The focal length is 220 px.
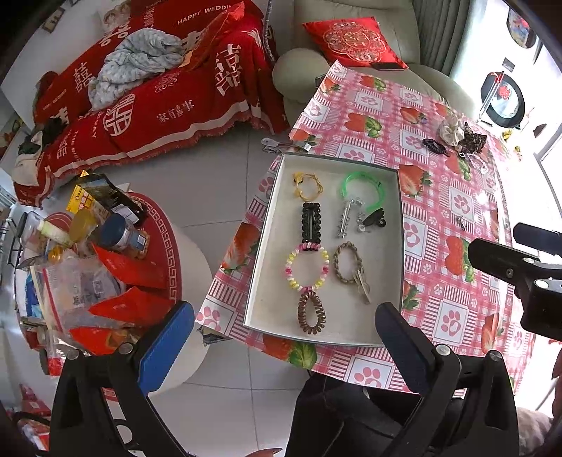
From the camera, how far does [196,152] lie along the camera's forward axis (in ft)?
3.681

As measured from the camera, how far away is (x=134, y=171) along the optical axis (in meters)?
1.140

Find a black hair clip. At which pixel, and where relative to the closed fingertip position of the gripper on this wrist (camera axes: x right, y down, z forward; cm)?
(312, 221), offset (4.5, -6.3, 20.5)

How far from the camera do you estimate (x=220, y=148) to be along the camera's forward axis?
1112 millimetres

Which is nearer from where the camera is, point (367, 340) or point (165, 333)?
point (165, 333)

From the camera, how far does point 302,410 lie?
424 mm

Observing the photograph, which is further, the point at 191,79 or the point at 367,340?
the point at 191,79

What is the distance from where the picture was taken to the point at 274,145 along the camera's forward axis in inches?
17.08

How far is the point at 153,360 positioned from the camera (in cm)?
6.5

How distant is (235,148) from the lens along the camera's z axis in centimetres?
110.1

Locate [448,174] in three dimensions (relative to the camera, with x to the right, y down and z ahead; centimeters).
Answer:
(37.1, -14.9, 36.7)

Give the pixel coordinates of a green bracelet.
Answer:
(364, 186)

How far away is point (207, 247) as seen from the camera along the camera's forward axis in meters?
0.927

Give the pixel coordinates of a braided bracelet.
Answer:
(348, 262)

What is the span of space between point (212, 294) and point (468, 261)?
0.453 meters

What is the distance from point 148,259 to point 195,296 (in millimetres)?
187

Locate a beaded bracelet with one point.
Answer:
[306, 269]

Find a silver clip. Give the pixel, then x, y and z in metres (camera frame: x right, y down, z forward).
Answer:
[346,218], at (0.100, -0.035, 0.333)

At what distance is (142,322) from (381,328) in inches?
20.09

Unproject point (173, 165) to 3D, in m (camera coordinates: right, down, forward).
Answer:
(-0.648, -0.441, 1.111)

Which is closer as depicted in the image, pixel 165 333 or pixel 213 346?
pixel 165 333

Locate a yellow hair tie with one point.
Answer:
[308,185]

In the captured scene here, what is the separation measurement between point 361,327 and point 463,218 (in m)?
0.310
